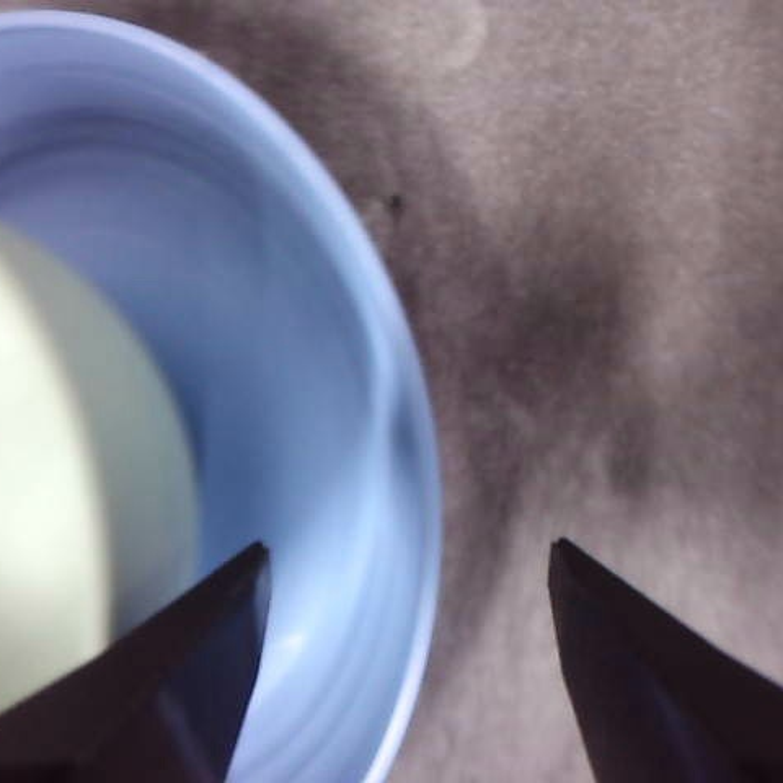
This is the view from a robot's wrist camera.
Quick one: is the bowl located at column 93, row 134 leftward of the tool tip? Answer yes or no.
Yes.
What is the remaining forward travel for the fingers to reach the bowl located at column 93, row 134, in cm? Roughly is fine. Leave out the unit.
8
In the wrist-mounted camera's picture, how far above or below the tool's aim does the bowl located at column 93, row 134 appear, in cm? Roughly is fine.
7 up
